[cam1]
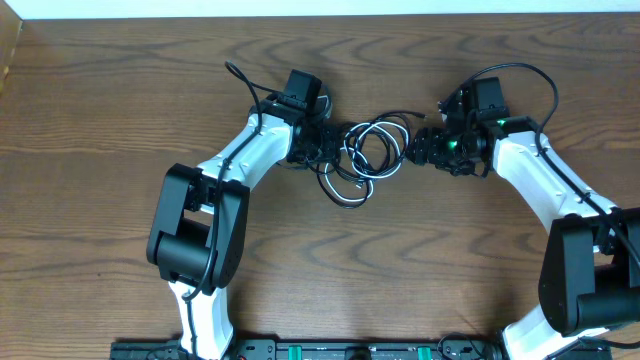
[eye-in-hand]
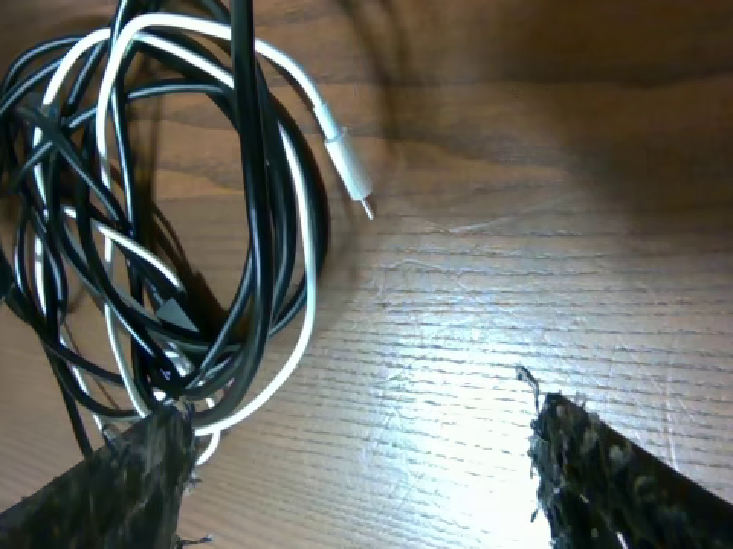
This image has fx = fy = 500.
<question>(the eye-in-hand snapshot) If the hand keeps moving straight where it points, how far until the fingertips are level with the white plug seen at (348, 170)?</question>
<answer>3.1 inches</answer>
